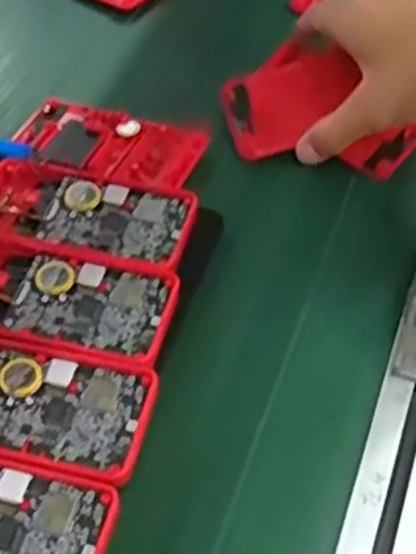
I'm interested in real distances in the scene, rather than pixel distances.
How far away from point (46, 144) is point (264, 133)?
142 millimetres

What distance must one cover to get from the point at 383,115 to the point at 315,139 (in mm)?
53

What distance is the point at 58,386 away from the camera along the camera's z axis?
37.1cm

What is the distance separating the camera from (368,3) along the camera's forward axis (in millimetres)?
459

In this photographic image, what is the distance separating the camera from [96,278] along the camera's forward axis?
1.360ft

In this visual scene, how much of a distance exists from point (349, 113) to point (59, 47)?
0.256 meters

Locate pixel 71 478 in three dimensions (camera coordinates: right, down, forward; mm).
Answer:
(-62, 91, 335)

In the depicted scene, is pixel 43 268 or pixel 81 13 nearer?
pixel 43 268

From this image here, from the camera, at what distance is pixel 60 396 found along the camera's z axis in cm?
36.7

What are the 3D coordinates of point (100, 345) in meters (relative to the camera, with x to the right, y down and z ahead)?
(-0.055, 0.035, 0.386)

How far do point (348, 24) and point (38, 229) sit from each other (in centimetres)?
21.6

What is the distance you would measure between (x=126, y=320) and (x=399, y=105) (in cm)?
19.5

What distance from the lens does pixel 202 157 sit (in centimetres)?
50.6

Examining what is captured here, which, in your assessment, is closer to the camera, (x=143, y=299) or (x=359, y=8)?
(x=143, y=299)

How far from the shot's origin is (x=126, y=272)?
1.370 feet

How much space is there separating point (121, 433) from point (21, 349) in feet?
0.232

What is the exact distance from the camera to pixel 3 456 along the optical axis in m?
0.339

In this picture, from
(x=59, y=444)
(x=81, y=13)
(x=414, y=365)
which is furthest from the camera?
(x=81, y=13)

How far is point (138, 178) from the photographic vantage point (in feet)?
1.609

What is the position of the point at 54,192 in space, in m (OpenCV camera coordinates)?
(-0.091, -0.048, 0.462)

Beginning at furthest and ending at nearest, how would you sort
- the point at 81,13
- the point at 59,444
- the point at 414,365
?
the point at 81,13
the point at 414,365
the point at 59,444

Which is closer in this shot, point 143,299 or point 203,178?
point 143,299

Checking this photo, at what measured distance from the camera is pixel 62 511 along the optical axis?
32.6 centimetres
